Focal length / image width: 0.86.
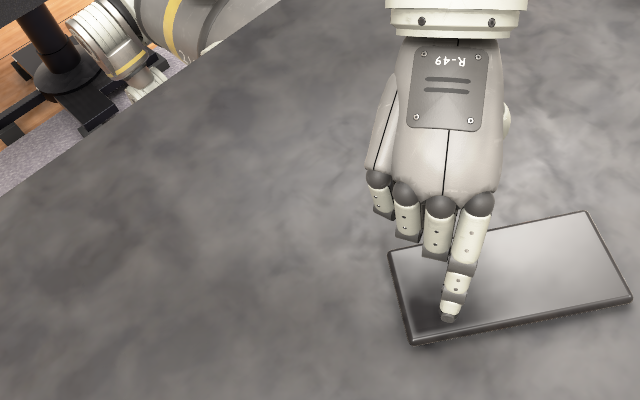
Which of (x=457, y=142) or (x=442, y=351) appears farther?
(x=442, y=351)

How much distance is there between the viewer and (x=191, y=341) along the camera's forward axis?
14.73 inches

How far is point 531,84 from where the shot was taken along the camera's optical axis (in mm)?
460

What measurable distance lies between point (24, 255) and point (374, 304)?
281 mm

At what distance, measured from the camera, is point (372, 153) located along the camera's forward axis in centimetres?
27.2

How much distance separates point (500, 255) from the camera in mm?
366

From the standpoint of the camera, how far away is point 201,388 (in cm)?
35.4

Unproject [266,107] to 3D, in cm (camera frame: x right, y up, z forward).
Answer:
(-4.8, 8.3, 49.5)

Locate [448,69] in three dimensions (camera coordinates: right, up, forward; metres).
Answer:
(0.059, 0.060, 0.256)

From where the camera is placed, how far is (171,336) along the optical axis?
1.243 ft

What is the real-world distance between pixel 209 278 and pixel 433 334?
163mm

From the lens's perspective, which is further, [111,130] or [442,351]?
[111,130]

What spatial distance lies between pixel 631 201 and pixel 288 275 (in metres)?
0.243

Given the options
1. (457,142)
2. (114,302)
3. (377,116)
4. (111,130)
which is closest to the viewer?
(457,142)

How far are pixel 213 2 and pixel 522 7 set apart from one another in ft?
2.476

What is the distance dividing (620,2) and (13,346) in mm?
574

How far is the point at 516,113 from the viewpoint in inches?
17.51

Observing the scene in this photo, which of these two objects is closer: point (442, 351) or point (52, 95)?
point (442, 351)

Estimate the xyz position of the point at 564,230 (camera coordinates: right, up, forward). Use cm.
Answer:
(16.2, -2.0, 36.9)

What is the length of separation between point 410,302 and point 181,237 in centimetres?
18.2

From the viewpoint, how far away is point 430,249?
288 mm

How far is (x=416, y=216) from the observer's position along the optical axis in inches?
10.97

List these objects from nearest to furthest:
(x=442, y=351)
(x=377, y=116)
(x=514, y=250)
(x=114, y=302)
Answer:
(x=377, y=116)
(x=442, y=351)
(x=514, y=250)
(x=114, y=302)
